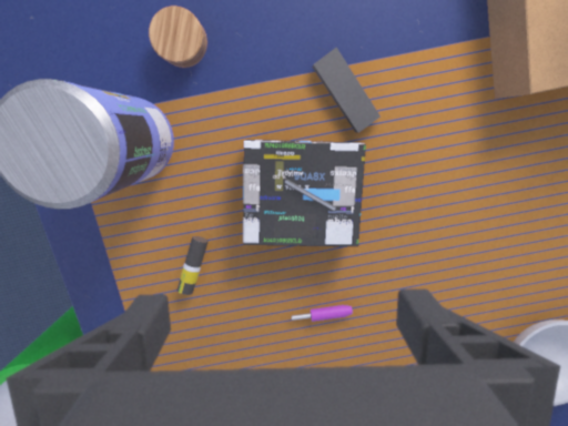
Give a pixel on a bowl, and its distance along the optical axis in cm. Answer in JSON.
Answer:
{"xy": [550, 348], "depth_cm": 36.3}

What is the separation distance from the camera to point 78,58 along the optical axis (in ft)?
0.981

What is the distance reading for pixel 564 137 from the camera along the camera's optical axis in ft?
1.058

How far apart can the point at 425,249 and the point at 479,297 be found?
0.073 meters

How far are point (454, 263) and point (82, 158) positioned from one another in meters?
0.307

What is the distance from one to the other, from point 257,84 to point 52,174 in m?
0.169

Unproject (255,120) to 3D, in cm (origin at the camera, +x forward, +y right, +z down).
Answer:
(31.1, -2.3, -7.6)

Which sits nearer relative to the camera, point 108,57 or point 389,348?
point 108,57

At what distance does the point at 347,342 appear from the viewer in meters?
0.359

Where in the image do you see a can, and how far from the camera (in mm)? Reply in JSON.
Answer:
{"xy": [78, 142], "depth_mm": 193}

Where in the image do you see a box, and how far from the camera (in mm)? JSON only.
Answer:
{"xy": [293, 209], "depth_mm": 290}

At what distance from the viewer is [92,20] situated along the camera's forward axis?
0.963ft

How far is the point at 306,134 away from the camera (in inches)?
12.41

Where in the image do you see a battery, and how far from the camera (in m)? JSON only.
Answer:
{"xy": [192, 265], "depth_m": 0.322}

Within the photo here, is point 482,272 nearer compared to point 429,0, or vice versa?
point 429,0

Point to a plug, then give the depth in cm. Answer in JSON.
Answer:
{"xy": [326, 313], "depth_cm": 34.1}

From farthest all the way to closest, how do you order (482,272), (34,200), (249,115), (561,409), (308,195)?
1. (561,409)
2. (482,272)
3. (249,115)
4. (308,195)
5. (34,200)

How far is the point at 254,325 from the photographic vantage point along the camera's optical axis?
1.155 feet

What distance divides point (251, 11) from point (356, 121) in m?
0.118

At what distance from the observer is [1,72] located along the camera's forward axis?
0.299 meters

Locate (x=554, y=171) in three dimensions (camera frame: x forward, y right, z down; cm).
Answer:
(32.9, 23.3, -3.6)

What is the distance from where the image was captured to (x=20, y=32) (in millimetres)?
294

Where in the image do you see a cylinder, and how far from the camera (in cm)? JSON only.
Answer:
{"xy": [178, 37], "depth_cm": 27.6}
